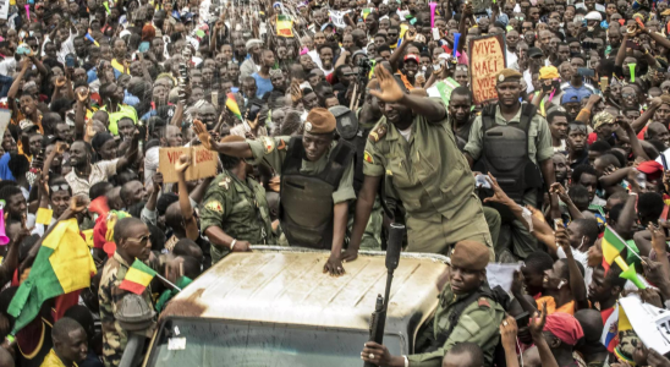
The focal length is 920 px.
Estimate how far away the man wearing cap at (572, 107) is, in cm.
1089.1
